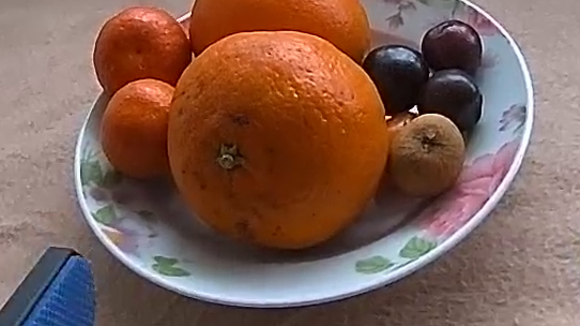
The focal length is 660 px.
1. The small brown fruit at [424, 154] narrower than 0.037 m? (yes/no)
Yes.
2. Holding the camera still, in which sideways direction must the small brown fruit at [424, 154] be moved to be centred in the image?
left
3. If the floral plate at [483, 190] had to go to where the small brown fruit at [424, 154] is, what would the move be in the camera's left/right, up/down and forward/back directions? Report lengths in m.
left by 0.019, then up by 0.011, then forward by 0.004
